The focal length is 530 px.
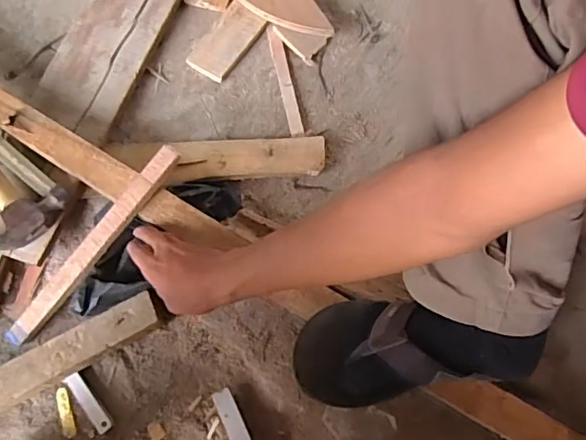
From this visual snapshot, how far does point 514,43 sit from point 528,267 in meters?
0.218

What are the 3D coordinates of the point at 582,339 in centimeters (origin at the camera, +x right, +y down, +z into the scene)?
(36.4, 14.9, 66.6)

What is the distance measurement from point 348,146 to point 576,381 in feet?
1.344

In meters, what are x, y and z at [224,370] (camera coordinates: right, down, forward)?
(-0.084, 0.186, 0.668)

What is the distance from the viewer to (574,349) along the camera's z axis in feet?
2.165

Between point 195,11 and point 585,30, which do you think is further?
point 195,11

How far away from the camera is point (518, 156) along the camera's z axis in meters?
0.298

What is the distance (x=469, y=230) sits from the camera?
0.350m

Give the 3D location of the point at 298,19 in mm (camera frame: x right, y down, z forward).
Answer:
(9, -294, 760)

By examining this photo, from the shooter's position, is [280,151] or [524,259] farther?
[280,151]

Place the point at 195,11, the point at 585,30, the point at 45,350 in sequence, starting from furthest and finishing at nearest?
the point at 195,11 → the point at 45,350 → the point at 585,30

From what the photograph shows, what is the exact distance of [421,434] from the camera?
61.9 centimetres

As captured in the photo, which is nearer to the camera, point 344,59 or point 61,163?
point 61,163

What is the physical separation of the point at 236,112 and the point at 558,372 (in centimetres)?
53.6

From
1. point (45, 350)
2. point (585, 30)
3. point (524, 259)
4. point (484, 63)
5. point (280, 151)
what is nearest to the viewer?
point (585, 30)

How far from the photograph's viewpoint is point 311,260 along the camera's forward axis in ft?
1.456

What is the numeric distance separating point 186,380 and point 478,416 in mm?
346

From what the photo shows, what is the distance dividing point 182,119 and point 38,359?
35.7cm

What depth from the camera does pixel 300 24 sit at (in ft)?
2.496

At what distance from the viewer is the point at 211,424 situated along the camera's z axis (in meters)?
0.649

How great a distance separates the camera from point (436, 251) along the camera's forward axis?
38.3cm

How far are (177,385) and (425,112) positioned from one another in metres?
0.462

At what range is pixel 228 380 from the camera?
669mm
